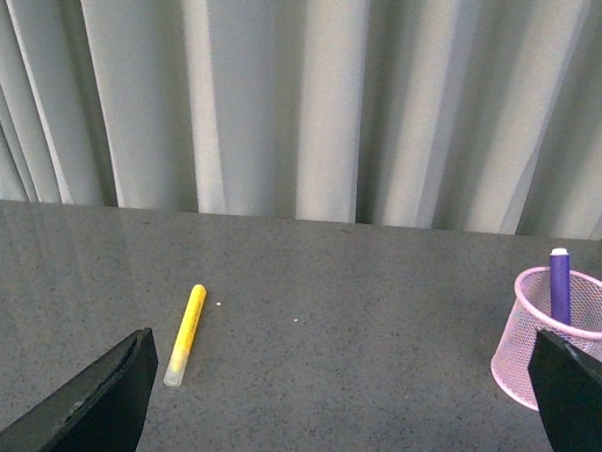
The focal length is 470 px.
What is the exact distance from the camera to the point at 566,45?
53.6 cm

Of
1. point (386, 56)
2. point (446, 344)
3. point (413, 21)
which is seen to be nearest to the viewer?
point (446, 344)

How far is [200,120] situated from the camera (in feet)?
2.048

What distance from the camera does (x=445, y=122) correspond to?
0.596 m

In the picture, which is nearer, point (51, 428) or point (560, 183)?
point (51, 428)

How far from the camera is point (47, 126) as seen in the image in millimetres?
616

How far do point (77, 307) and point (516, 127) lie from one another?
0.568 meters

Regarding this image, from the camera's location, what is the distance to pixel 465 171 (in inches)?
26.23

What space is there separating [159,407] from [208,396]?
0.133ft

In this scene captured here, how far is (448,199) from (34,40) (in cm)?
58.2

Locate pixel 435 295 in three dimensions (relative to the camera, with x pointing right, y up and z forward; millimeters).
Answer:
(155, -81, 533)

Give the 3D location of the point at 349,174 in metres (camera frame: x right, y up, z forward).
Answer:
(0.066, 0.069, 0.641)

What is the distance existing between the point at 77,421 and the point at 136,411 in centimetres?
2.1

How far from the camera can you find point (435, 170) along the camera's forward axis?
632 millimetres

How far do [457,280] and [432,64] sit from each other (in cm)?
25.9

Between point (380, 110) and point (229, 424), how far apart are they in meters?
0.438

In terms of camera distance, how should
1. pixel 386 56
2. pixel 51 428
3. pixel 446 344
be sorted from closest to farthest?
pixel 51 428 → pixel 446 344 → pixel 386 56

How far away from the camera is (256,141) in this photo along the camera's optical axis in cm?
64.3

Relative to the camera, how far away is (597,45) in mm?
572

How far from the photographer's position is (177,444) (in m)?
0.345

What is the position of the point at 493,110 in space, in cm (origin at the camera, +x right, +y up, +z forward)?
(25.2, 15.0, 61.6)

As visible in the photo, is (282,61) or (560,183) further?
(560,183)

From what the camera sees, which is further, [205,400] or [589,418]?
[205,400]
